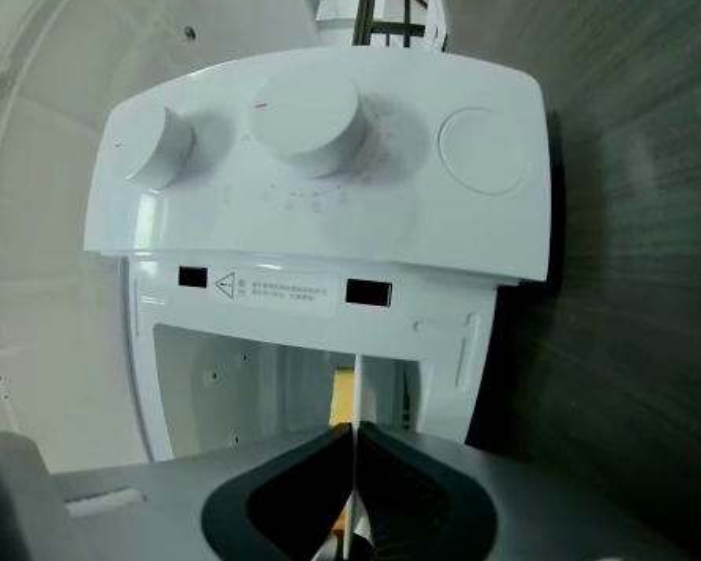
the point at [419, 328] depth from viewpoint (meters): 0.112
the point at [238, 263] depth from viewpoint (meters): 0.121
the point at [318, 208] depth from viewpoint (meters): 0.083
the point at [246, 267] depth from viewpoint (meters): 0.121
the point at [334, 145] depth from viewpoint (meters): 0.068
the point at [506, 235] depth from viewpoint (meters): 0.076
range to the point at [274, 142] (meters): 0.067
